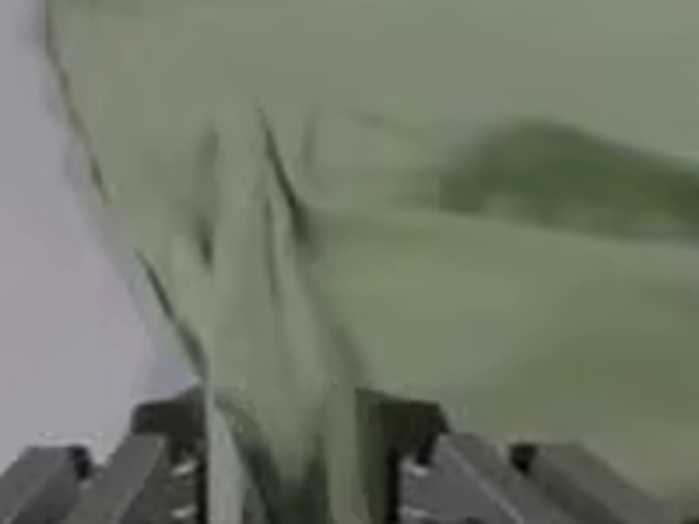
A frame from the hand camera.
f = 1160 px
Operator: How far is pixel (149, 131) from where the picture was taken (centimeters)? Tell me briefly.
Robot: Pixel (149, 131) is at a depth of 35.9 cm.
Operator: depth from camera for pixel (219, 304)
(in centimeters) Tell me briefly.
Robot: Pixel (219, 304) appears at a camera distance of 28.6 cm.
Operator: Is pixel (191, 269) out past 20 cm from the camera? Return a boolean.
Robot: True
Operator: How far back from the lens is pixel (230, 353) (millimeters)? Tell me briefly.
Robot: Relative to the camera, pixel (230, 353) sits at a depth of 278 mm.
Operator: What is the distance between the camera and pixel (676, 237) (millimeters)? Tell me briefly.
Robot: The estimated depth of pixel (676, 237) from the camera is 328 mm.
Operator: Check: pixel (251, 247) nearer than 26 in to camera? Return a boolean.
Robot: True
